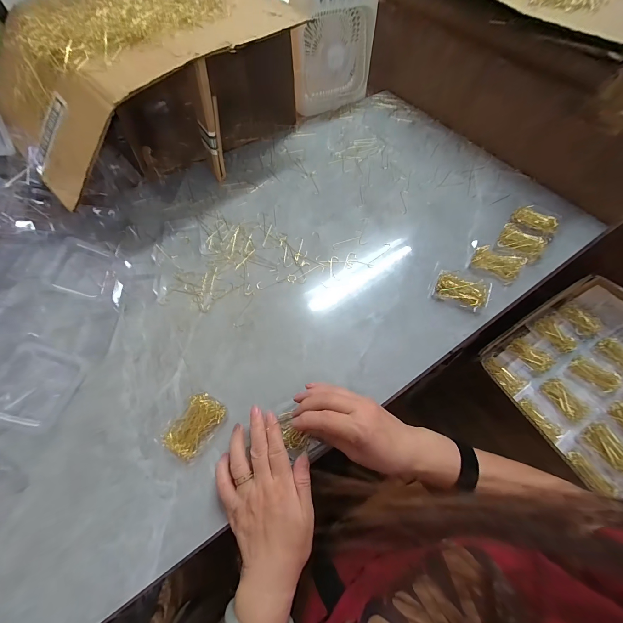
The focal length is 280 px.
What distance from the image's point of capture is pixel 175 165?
61.9cm

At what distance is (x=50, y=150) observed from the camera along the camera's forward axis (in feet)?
1.47

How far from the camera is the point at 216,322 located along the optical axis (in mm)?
428

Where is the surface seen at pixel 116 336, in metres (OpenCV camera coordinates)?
(-0.286, 0.037, 0.419)

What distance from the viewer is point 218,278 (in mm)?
466

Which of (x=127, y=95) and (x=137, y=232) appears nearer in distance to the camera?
(x=127, y=95)

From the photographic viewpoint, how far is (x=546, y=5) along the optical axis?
47.9 cm

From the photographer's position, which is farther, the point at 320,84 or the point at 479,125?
the point at 320,84

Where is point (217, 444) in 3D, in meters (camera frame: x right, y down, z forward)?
(-0.116, 0.163, 0.351)

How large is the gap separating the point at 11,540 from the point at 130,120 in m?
0.83

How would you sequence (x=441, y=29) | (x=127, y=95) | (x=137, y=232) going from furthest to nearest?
(x=441, y=29)
(x=137, y=232)
(x=127, y=95)

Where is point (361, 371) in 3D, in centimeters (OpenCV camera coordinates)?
(6.8, 8.2, 39.1)

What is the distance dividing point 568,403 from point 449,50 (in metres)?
0.74

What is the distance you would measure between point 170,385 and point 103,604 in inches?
8.54

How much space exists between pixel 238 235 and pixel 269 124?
367 millimetres

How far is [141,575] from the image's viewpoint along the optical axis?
0.29 m

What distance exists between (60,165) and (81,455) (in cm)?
43.1

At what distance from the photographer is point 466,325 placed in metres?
0.42

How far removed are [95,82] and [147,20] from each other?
6.36 inches

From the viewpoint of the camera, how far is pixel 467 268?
471 millimetres

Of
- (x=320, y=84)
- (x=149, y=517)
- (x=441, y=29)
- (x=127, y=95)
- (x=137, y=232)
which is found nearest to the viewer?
(x=149, y=517)

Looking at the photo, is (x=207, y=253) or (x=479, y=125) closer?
(x=207, y=253)

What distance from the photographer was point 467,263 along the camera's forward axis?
473 mm
